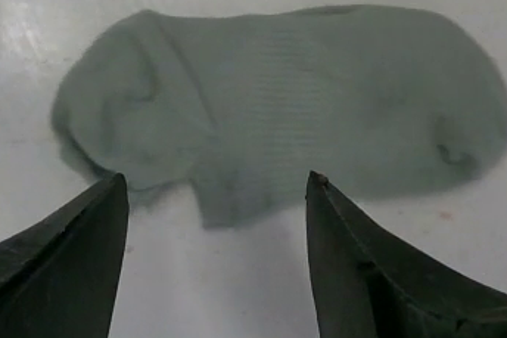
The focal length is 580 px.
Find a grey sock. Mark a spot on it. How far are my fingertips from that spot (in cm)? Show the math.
Where the fingertips would meet: at (213, 190), depth ≈ 14.9 cm
Grey sock: at (375, 98), depth ≈ 23.7 cm
Ahead = object depth - fingertip depth = 23.7 - 14.9 = 8.8 cm
Right of the fingertips ≈ 6.3 cm
Down from the fingertips ≈ -2.7 cm
Straight-line distance = sqrt(ahead^2 + right^2 + down^2) = sqrt(8.8^2 + 6.3^2 + (-2.7)^2) = 11.2 cm
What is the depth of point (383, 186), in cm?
24.2
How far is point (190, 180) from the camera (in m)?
0.238
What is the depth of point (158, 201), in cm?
23.8
